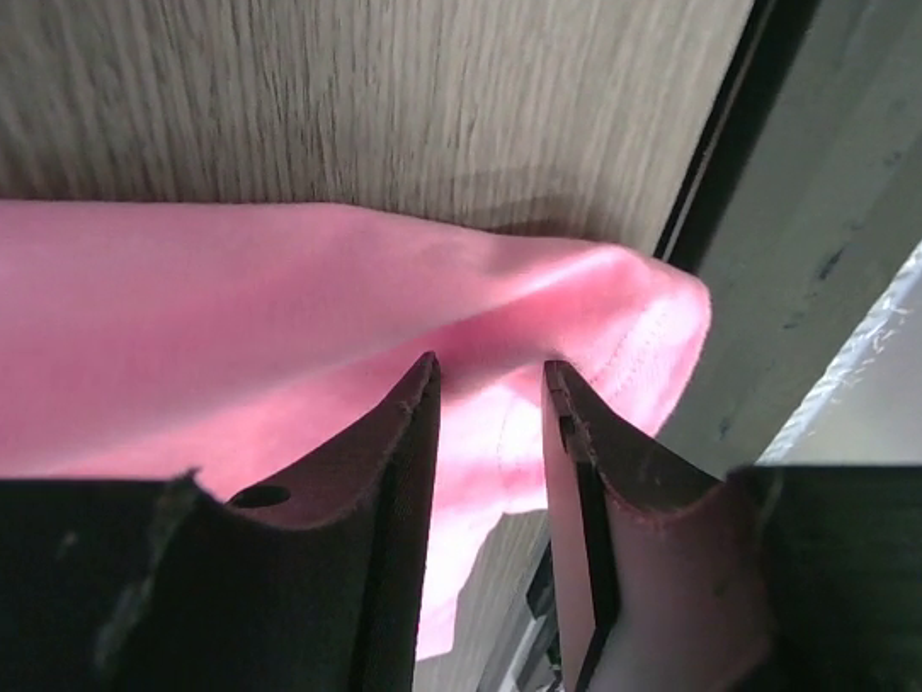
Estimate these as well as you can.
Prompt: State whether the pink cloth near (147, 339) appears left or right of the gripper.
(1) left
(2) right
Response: 1

